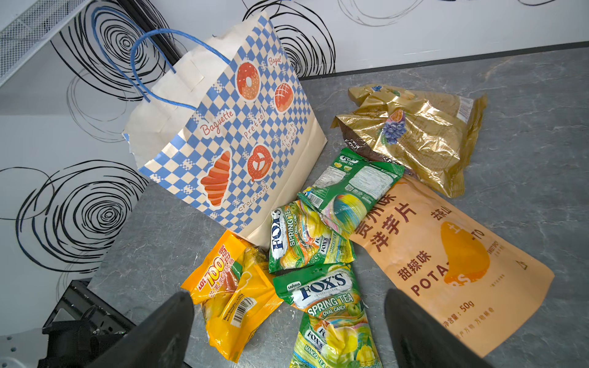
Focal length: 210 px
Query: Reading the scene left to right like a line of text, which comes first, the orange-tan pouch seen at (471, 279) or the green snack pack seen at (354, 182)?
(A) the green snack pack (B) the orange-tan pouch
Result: (A)
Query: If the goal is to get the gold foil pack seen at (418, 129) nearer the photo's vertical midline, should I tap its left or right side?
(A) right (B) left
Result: (A)
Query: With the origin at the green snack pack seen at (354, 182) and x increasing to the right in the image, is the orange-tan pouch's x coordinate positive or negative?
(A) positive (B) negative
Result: (A)
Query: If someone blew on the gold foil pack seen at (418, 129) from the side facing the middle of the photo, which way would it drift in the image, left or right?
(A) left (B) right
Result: (B)
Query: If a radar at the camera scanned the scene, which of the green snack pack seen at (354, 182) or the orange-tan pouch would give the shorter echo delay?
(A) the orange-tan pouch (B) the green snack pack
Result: (A)
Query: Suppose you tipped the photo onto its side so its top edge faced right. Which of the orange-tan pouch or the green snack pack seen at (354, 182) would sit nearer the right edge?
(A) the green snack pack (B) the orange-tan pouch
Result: (A)
